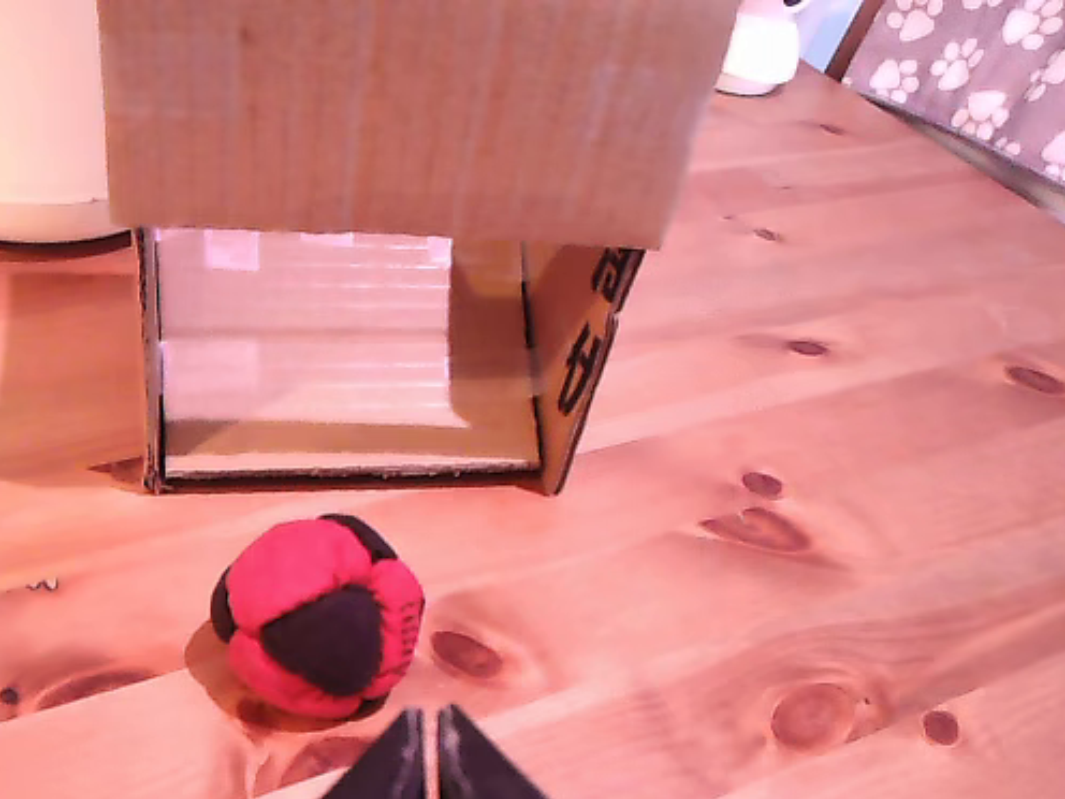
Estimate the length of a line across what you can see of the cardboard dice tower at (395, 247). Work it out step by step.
Real size ≈ 14.9 cm
Edges: (136, 247), (658, 247)
Size in pixels = 658 − 136 = 522 px
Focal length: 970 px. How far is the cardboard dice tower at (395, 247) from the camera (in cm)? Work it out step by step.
Distance from the camera = focal length × real size / size in pixels = 970 × 14.9 / 522 = 27.7 cm
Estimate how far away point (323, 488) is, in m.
0.345
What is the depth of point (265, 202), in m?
0.256
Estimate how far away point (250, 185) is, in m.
0.253
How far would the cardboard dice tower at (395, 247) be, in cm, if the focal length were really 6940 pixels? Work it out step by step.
Distance from the camera = focal length × real size / size in pixels = 6940 × 14.9 / 522 = 198.1 cm
